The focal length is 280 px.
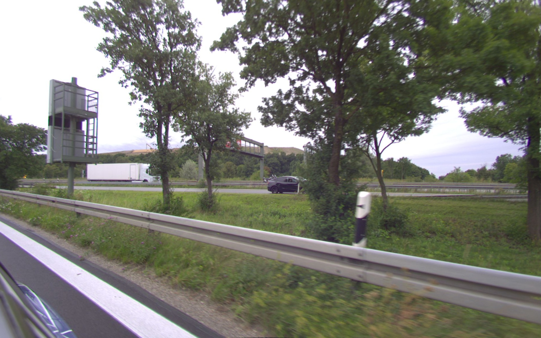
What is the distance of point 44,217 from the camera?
8.30 m

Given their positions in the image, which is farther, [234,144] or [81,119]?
[234,144]

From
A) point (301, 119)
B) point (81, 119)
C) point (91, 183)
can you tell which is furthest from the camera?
point (91, 183)

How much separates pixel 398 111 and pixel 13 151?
35.1 metres

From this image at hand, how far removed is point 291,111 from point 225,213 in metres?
12.1

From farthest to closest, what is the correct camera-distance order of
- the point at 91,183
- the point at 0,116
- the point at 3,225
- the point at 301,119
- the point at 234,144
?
1. the point at 91,183
2. the point at 0,116
3. the point at 234,144
4. the point at 3,225
5. the point at 301,119

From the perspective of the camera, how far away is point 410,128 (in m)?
7.50

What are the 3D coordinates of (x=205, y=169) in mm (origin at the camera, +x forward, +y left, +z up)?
(18597, 4033, -113)

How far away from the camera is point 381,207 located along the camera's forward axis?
18.6 meters

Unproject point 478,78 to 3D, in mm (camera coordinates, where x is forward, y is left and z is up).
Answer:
(4625, -3482, 1439)

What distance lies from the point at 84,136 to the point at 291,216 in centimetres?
1197

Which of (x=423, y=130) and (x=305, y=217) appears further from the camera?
(x=305, y=217)

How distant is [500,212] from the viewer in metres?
16.0

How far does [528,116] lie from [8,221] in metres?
19.2

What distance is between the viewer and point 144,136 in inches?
443

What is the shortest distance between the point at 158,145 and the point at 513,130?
16050 mm

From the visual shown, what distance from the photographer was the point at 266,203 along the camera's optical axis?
21.4 metres

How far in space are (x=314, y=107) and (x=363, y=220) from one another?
470 inches

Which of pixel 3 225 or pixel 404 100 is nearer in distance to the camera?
pixel 404 100

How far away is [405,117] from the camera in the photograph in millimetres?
7833

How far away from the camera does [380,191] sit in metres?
29.1

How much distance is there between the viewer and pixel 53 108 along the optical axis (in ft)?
40.6

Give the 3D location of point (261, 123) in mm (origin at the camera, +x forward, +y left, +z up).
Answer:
(7032, 119, 1083)
